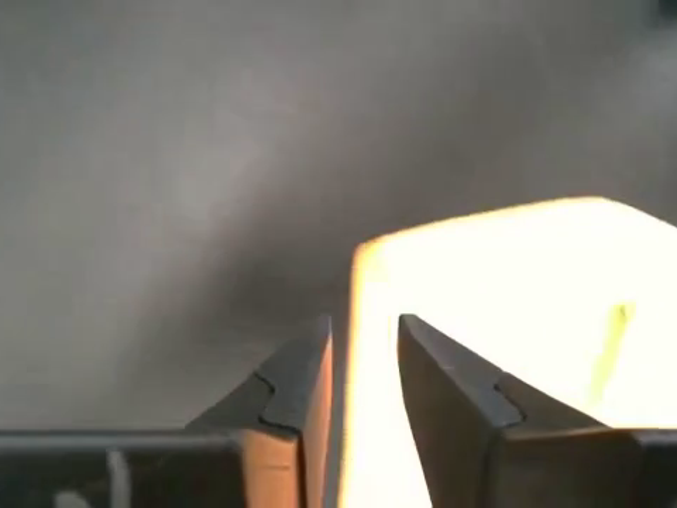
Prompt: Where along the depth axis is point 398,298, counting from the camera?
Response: It's roughly 18.6 centimetres from the lens.

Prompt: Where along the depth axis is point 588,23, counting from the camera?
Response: It's roughly 21.5 centimetres from the lens.

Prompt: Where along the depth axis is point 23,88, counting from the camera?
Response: It's roughly 16.8 centimetres from the lens.

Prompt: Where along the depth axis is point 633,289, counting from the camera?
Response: It's roughly 20.1 centimetres from the lens.

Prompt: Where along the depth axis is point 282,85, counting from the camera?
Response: It's roughly 18.8 centimetres from the lens.

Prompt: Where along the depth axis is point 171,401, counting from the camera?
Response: It's roughly 18.0 centimetres from the lens.

